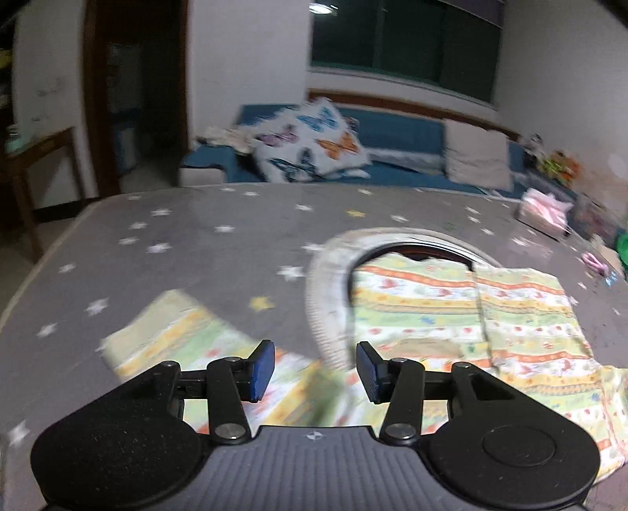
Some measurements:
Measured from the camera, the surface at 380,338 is 26.7 cm away.
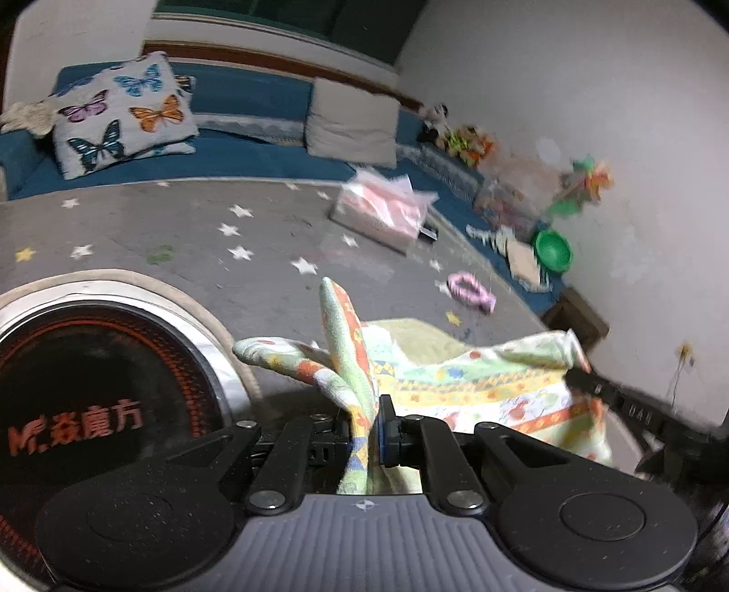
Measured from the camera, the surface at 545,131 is 160.5 cm away.
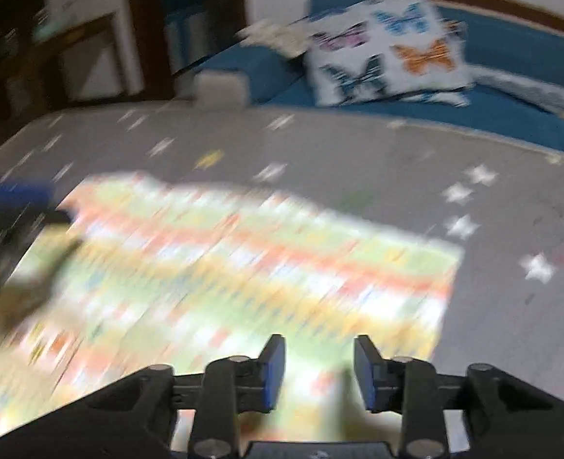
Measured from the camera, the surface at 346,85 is 123.3 cm away.
